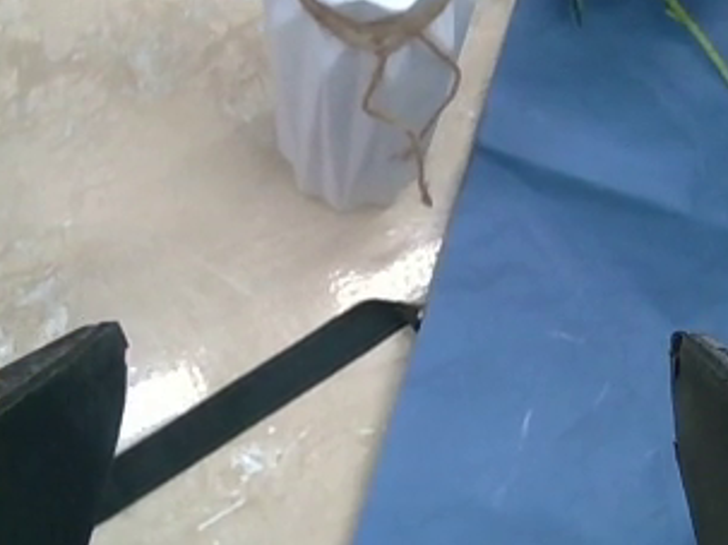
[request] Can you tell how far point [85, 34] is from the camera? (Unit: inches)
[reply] 20.8
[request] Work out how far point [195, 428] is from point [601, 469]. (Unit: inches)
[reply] 8.3
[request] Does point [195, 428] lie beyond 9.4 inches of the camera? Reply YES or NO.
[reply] YES
